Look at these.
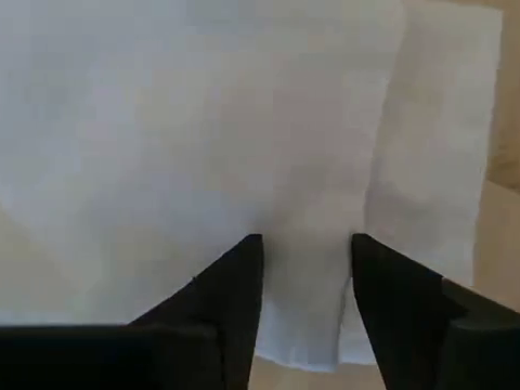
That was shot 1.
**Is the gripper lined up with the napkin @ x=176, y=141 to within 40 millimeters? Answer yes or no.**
No

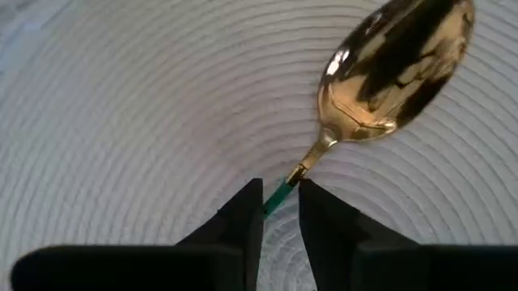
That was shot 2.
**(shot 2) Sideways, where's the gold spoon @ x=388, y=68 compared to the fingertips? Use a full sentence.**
I need to move sideways to line up with the gold spoon @ x=388, y=68, and the move is 41 millimeters right.

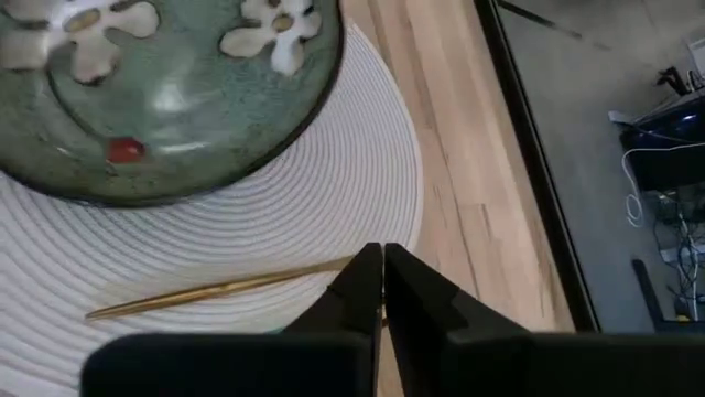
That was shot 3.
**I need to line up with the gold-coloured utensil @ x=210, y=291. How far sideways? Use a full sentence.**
Laterally, the gold-coloured utensil @ x=210, y=291 lies away from the gripper tips by 100 millimeters left.

